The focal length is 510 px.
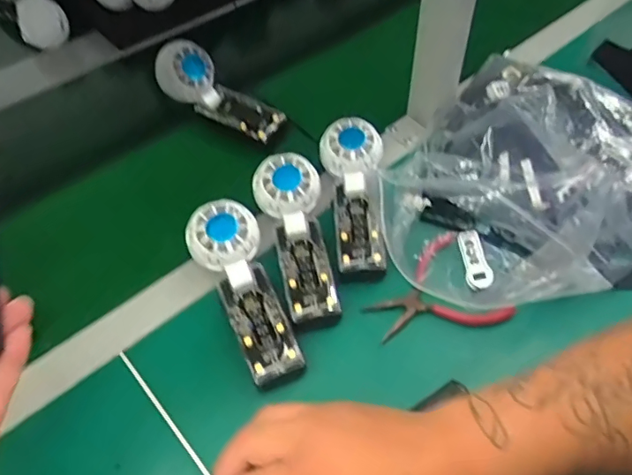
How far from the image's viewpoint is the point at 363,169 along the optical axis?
0.508 meters

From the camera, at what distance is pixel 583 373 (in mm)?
325

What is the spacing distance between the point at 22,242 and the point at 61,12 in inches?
13.28

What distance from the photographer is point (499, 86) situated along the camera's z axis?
1.928 feet

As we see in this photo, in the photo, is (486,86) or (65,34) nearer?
(486,86)

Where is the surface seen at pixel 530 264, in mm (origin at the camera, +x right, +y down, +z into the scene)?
(198, 25, 467)

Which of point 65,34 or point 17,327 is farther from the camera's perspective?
point 65,34

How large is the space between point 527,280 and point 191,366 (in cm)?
30.5

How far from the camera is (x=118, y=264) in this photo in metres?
0.610

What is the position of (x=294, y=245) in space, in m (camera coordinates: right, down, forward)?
(-0.020, 0.007, 0.471)

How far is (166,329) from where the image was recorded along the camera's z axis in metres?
0.455

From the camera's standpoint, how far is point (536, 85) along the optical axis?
0.573 meters

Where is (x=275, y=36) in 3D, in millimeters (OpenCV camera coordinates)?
(-74, -374, 966)

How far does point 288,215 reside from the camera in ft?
1.598

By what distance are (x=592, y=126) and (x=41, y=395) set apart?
1.879 feet

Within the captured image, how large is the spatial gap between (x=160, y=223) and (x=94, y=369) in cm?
21.3

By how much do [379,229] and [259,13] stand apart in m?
0.638

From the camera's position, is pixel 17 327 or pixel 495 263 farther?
pixel 495 263

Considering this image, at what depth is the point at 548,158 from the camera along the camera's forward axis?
50.1 cm

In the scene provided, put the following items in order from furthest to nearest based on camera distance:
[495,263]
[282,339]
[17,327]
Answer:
[495,263] > [282,339] > [17,327]

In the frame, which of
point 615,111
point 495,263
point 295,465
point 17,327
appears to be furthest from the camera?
point 615,111

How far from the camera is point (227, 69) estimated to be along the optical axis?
3.334ft

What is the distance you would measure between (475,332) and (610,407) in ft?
0.455
